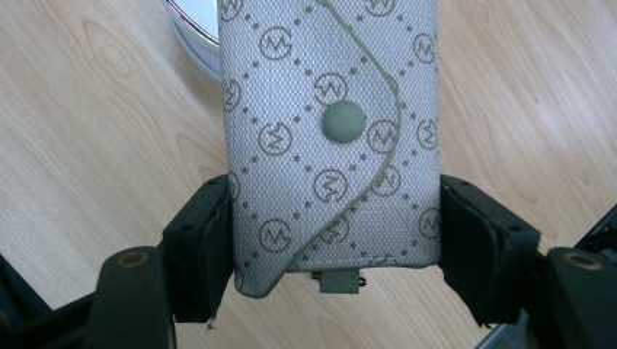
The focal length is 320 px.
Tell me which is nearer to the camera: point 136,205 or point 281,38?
point 281,38

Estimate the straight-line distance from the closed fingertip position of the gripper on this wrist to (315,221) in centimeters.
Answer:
3.5

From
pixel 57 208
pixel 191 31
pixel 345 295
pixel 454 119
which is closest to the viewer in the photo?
pixel 191 31

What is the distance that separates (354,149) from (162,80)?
0.195 meters

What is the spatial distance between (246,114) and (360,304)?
0.729 ft

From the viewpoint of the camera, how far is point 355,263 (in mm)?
81

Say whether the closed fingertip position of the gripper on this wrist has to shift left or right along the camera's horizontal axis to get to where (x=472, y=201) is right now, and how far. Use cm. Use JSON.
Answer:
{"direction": "right", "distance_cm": 3.1}

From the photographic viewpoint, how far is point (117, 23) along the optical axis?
0.218 meters

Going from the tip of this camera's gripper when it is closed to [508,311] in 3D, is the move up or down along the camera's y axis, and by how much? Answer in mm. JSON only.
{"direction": "down", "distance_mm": 24}

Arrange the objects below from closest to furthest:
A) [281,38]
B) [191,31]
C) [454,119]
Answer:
[281,38] < [191,31] < [454,119]

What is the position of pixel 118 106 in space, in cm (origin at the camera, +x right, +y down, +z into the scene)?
(-13.1, -4.7, 21.8)

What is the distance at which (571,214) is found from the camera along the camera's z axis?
305mm

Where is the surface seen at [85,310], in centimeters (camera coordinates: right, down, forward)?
(-4.4, 2.7, 6.2)

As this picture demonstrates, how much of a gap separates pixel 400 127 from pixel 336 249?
0.114 feet

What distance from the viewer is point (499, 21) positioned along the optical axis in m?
0.288

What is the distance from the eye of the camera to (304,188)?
0.078m

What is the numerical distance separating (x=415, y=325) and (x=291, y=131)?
0.252 metres

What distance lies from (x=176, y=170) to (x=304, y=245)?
0.175m

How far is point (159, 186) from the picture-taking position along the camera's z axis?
223mm

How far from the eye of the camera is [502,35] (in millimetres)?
289

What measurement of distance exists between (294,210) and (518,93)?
0.996ft

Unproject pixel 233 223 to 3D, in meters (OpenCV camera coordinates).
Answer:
(-0.020, 0.013, 0.083)

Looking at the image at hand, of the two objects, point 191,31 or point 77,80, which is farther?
point 77,80

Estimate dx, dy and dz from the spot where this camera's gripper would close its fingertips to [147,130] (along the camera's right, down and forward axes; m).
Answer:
(-0.122, -0.038, 0.110)

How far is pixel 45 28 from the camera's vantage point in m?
0.208

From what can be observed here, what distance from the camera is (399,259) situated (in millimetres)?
82

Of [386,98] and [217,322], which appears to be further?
[217,322]
